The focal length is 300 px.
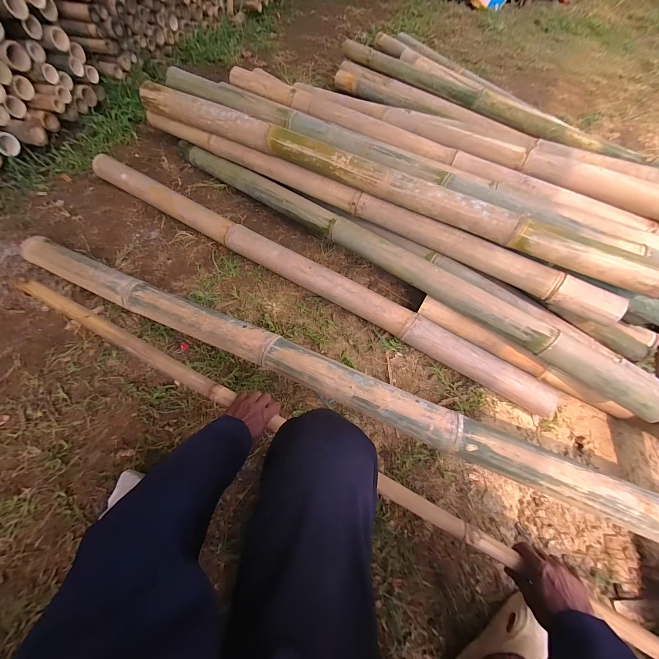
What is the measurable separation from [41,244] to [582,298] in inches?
55.65

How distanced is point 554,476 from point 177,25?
2.134m

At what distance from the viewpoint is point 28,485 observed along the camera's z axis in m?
0.668

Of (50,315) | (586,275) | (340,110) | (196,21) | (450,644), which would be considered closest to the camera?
(450,644)

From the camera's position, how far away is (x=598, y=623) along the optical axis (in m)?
0.398

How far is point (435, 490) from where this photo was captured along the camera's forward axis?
2.227 feet

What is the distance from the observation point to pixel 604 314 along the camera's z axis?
726 millimetres

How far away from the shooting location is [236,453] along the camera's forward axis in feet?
1.672

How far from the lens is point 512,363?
2.579ft

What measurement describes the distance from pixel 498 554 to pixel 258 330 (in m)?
0.616

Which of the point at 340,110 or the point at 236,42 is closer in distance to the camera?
the point at 340,110

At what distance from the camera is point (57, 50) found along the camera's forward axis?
3.344 ft

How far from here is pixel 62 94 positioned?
3.460ft

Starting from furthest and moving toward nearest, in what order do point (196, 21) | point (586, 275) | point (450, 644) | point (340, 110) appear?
point (196, 21), point (340, 110), point (586, 275), point (450, 644)

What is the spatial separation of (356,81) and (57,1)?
3.458 ft

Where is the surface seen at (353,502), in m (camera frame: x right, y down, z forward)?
(0.024, 0.171, 0.301)

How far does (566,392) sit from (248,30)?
86.68 inches

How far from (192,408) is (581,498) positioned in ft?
2.733

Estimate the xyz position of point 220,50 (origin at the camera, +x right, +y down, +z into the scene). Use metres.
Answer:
(-0.540, -1.379, 1.496)

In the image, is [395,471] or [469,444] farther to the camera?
[395,471]

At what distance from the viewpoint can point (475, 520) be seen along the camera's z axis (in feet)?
2.170

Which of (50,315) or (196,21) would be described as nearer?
(50,315)

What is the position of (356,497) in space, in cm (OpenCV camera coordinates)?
(2.7, 16.8, 30.3)
